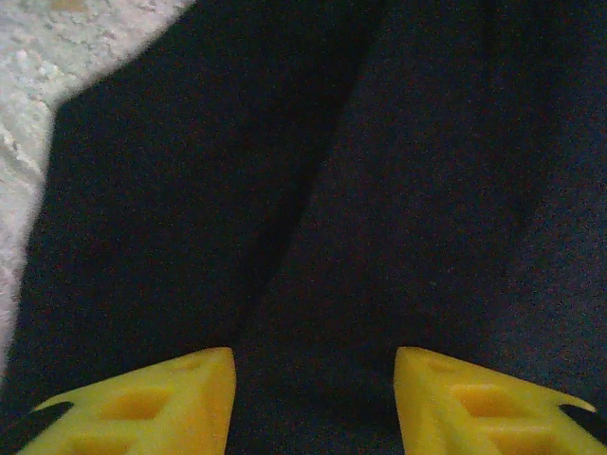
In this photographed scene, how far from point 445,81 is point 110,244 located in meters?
0.09

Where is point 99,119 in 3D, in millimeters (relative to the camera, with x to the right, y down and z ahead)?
(-46, -24, 80)

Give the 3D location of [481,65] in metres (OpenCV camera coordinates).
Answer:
(0.041, -0.039, 0.088)

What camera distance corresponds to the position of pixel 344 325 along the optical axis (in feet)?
0.29

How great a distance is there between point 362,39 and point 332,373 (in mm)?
79

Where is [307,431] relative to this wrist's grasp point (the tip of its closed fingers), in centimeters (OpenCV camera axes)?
(-0.1, 1.7, 0.1)

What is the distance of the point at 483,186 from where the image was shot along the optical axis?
0.298ft

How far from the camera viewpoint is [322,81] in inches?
3.32

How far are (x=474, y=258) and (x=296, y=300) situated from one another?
0.150 ft

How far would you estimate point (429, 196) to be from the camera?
9.0 centimetres

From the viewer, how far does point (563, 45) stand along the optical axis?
89 mm

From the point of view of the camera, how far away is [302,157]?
0.285 ft

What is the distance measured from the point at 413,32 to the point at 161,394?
0.09 m

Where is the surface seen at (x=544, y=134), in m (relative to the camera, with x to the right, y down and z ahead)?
(0.059, -0.023, 0.091)

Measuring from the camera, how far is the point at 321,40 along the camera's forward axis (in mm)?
83

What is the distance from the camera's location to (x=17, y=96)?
77mm

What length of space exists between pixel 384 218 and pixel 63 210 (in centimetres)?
7.4

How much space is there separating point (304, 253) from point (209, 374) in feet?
0.11

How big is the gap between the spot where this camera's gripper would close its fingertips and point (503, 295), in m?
0.05

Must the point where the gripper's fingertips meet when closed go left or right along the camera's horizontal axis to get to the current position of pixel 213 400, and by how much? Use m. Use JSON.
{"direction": "left", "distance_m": 0.021}

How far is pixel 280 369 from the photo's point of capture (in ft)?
0.29
